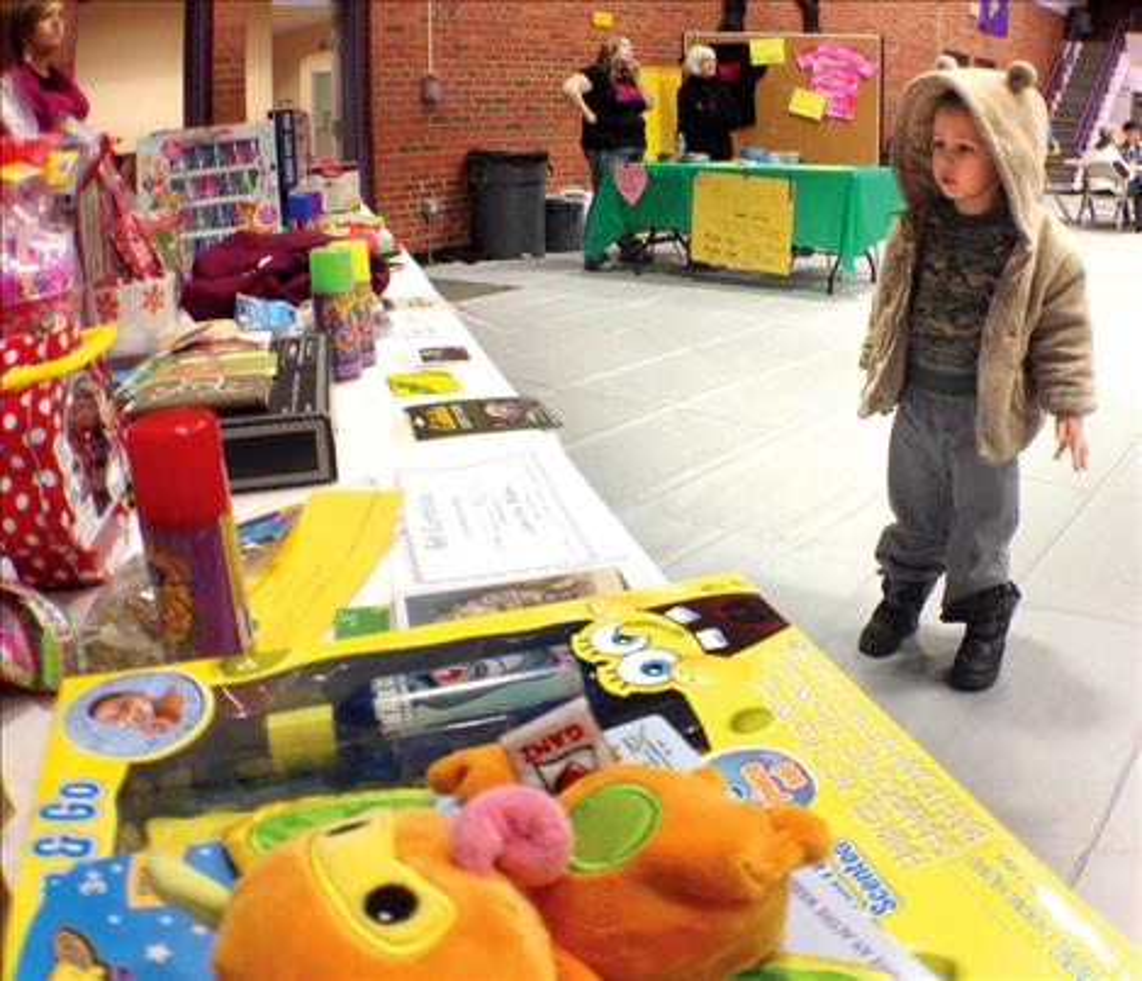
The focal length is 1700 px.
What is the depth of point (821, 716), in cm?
138.7
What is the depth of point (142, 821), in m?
1.263
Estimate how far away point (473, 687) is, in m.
1.359
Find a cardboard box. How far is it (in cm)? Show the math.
Position in the image: (286, 424)
Edge pixels: (259, 488), (322, 334)
Apparent span = √((322 - 259)² + (488 - 334)²) = 166 px
Real span ≈ 19.1 cm
Distance from the camera = focal length × real span / apparent span = 1700 × 19.1 / 166 = 195.6 cm
